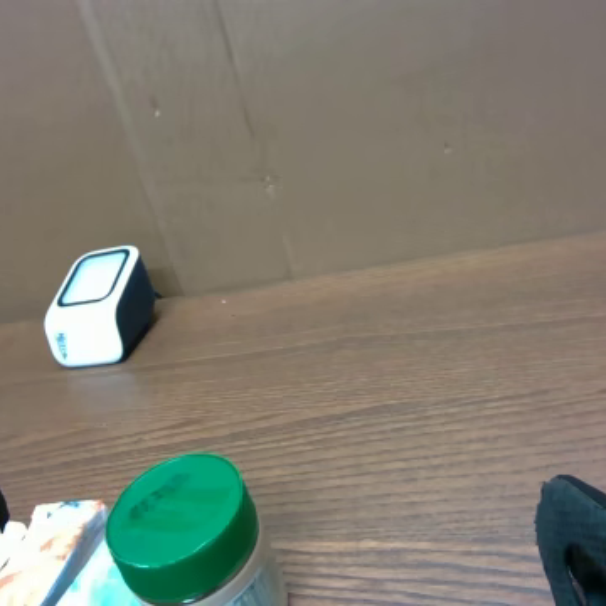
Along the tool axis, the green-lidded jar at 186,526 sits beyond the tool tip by 102mm.
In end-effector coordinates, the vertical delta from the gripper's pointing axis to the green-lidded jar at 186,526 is 115mm down.
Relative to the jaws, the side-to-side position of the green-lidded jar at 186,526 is 40mm left.
